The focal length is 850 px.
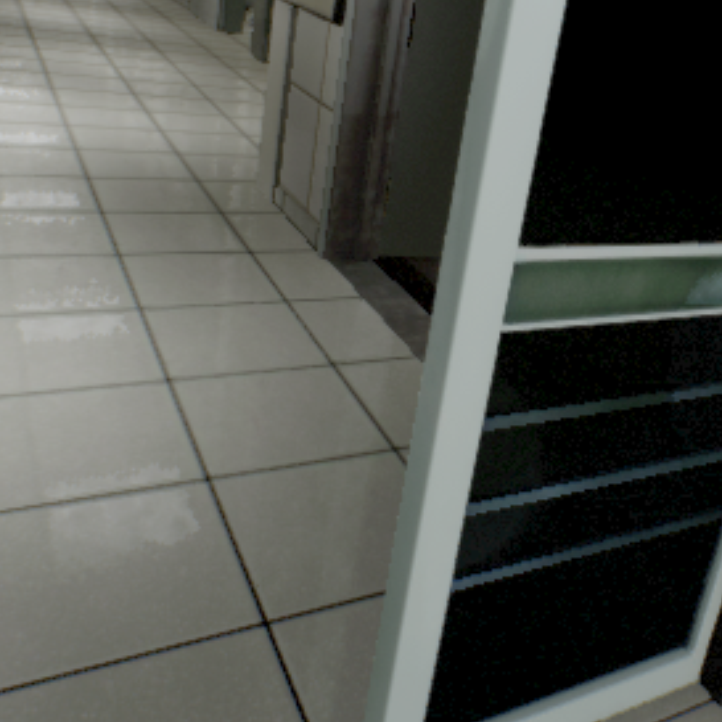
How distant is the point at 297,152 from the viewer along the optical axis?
3.95 m

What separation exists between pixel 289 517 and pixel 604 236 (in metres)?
1.22

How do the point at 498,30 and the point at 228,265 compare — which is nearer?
the point at 498,30

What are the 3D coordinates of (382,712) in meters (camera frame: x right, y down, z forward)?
(0.05, 0.53, 1.42)

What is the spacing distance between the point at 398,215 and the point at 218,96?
326cm

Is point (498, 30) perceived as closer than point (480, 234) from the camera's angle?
Yes

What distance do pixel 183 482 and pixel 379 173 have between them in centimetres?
175

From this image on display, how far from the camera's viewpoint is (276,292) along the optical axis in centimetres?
331

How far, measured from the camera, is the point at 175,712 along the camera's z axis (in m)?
1.66

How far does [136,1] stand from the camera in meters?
11.0

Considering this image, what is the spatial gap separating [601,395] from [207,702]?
90 centimetres

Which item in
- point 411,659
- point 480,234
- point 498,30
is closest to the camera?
point 498,30

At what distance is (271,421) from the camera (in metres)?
2.51

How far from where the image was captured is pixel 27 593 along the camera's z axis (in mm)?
1885

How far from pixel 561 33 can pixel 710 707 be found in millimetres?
1397

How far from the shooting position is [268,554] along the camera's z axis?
6.66ft

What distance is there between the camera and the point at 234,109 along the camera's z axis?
6.06 metres

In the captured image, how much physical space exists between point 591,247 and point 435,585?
553 millimetres

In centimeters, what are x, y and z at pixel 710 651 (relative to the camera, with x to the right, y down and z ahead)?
(72, 59, 173)

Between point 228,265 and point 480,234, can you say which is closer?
point 480,234

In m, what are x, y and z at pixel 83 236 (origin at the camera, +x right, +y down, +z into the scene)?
(-1.06, -0.53, 3.58)

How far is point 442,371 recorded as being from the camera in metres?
1.14

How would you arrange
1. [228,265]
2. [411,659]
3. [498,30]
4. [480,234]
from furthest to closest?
[228,265]
[411,659]
[480,234]
[498,30]
